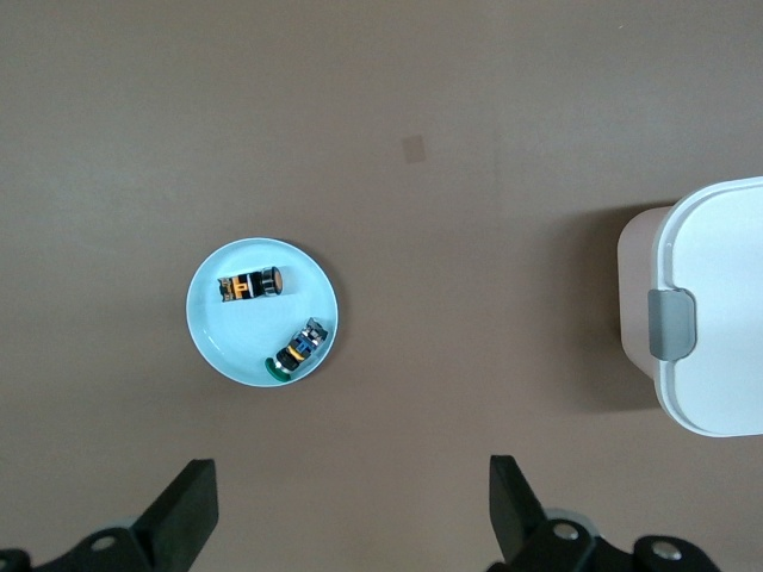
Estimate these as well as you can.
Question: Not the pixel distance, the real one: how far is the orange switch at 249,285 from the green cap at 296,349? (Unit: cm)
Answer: Approx. 9.3 cm

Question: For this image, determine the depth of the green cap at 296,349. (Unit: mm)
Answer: Approx. 546 mm

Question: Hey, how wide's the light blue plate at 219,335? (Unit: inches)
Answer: Approx. 7.4 in

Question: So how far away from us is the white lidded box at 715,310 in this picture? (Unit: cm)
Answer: Approx. 40.4 cm

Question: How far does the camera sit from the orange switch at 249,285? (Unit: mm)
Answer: Approx. 533 mm

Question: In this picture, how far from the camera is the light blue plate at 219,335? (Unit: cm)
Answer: Approx. 58.1 cm

